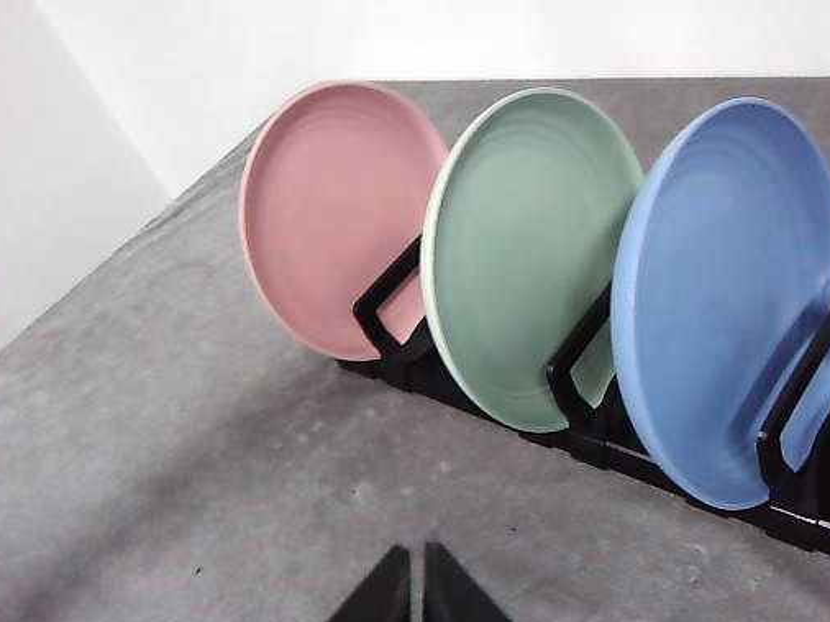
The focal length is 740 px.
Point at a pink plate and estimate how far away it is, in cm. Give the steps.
Location: (332, 215)
Edges: (289, 328), (371, 84)
Apparent span = sqrt((371 - 289)^2 + (328 - 84)^2) = 257 px
True span: about 18.7 cm
Depth = focal length * true span / apparent span = 740 * 18.7 / 257 = 53.8 cm
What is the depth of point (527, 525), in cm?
45.4
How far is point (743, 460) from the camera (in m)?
0.40
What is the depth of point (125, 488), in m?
0.61
